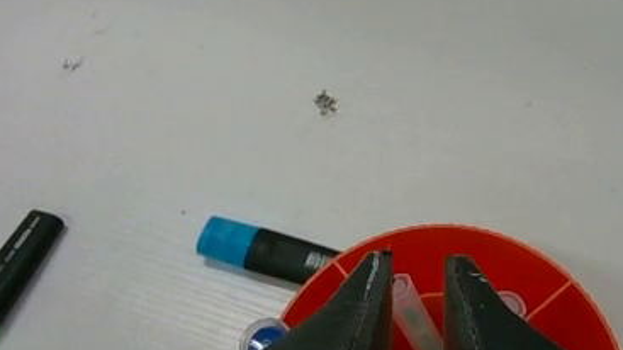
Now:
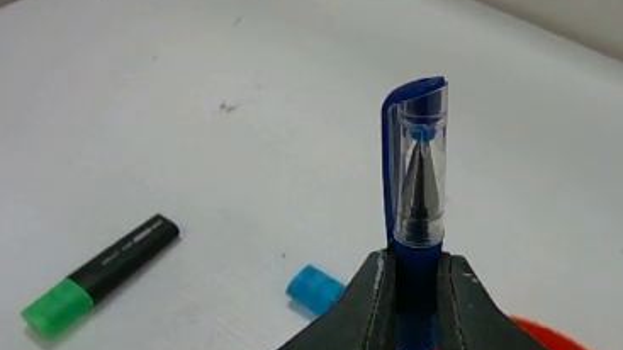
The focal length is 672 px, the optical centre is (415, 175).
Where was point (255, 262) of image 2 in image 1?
[155, 229]
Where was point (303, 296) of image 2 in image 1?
[216, 251]
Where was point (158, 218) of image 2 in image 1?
[34, 214]
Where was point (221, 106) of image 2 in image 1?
[64, 65]
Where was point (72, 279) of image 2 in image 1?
out of view
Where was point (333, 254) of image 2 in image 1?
[234, 196]
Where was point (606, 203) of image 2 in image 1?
[498, 58]
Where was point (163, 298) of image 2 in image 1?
[69, 297]
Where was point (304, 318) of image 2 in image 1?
[224, 272]
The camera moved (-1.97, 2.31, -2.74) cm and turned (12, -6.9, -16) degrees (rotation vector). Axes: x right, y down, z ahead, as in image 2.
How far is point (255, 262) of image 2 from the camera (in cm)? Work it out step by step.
In image 1: (155, 229)
Lens distortion: small
Without the rotation = (155, 229) rotated by (-12, 6.9, 16) degrees = (214, 305)
Shift in y = 305 − 262 = 43 px
Pixels from centre = 305 − 175 = 130 px
Depth = (focal length × move down − pixels from centre × move ahead) ÷ shift = (672 × 2.31 − 130 × (-2.74)) ÷ 43 = (1552.32 − (-356.2)) ÷ 43 = 1908.52 ÷ 43 = 44.4 cm
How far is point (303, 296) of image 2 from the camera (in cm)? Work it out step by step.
In image 1: (216, 251)
Lens distortion: small
Without the rotation = (216, 251) rotated by (-12, 6.9, 16) degrees = (262, 344)
Shift in y = 344 − 296 = 48 px
Pixels from centre = 344 − 175 = 169 px
Depth = (focal length × move down − pixels from centre × move ahead) ÷ shift = (672 × 2.31 − 169 × (-2.74)) ÷ 48 = (1552.32 − (-463.06)) ÷ 48 = 2015.38 ÷ 48 = 42.0 cm
